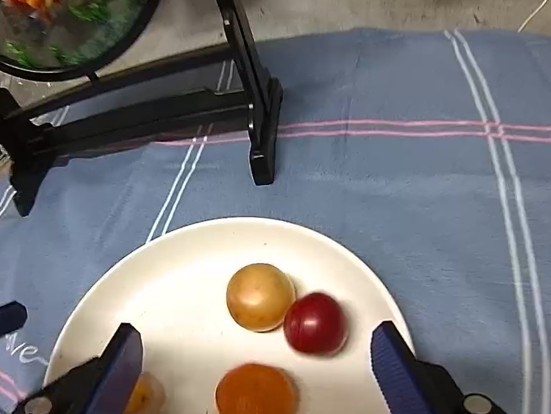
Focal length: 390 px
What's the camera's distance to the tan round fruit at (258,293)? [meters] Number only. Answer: 0.244
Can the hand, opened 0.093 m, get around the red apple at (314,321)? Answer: Yes
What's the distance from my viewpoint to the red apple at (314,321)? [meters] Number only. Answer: 0.216
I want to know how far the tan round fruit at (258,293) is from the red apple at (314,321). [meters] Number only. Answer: 0.044
